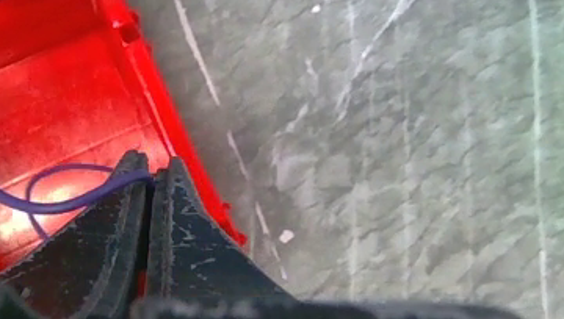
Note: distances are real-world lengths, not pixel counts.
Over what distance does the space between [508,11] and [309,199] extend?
6.10 inches

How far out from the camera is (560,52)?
0.397m

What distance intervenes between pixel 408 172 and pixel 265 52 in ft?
0.325

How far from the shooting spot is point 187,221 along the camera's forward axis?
4.03 inches

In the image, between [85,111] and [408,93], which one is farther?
[408,93]

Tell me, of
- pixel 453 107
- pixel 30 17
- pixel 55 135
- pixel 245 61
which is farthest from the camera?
pixel 453 107

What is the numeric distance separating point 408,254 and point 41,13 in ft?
0.733

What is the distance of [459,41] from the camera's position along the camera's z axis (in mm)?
383

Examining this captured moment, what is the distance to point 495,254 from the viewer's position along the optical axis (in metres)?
0.384

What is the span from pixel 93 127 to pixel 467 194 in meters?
0.201

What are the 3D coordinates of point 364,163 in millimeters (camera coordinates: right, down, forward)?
(42, 1, 369)

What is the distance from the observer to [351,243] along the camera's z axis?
366 mm

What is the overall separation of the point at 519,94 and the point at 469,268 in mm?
99

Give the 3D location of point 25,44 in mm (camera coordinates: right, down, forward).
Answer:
(-121, -54, 303)

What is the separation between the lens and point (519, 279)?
386 mm

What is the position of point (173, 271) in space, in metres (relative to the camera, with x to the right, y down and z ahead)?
(-0.014, 0.014, 0.084)

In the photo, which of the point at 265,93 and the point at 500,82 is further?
the point at 500,82

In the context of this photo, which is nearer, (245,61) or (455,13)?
(245,61)

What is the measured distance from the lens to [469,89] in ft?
1.259

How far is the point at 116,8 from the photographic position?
0.264 meters

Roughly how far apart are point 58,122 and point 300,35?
13.5 centimetres

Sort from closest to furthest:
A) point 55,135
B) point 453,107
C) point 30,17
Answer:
point 30,17, point 55,135, point 453,107

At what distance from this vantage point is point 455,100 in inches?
15.02
